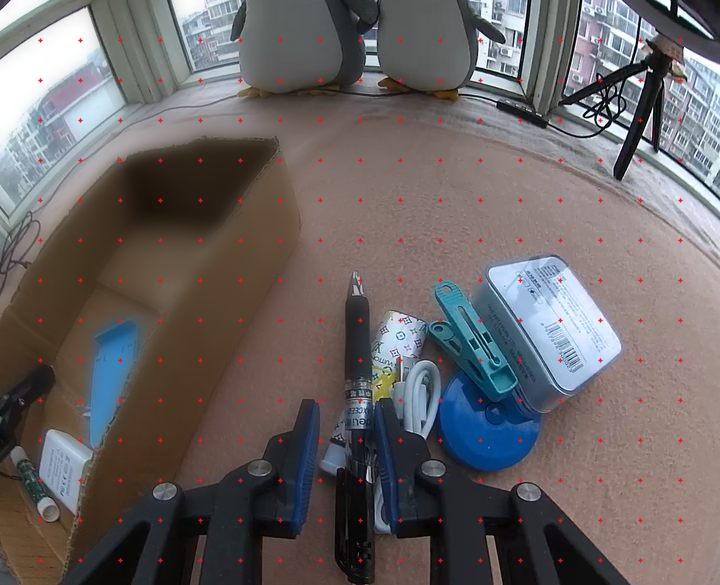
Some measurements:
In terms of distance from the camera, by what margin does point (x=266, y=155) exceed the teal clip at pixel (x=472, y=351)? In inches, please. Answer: 1.3 inches.
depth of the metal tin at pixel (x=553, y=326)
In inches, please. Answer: 4.6 inches.
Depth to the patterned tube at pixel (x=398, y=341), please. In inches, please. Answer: 5.6 inches.
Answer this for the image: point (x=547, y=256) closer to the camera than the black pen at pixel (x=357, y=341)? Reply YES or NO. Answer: NO.
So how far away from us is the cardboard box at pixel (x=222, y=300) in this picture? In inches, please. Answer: 4.8 inches.
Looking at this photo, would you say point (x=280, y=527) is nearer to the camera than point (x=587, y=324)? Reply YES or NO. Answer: YES.
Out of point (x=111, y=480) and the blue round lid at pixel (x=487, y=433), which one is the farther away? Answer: The blue round lid at pixel (x=487, y=433).
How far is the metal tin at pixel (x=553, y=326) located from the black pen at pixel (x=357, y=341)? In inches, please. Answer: 3.4 inches.
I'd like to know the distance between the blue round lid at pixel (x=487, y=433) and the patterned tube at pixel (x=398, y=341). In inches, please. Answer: 2.3 inches.
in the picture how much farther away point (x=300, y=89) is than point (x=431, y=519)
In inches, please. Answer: 11.9 inches.
